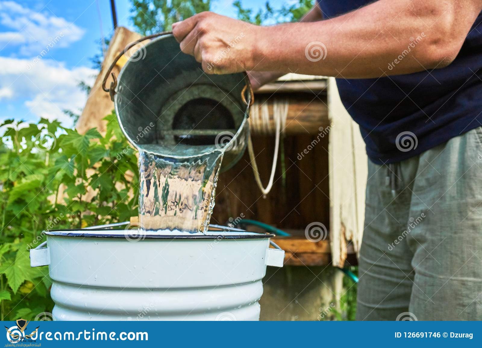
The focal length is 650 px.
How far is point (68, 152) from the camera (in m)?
1.378
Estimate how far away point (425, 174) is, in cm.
114.4
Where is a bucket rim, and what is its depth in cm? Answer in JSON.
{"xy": [154, 236], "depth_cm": 97.5}
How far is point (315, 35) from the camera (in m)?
1.021
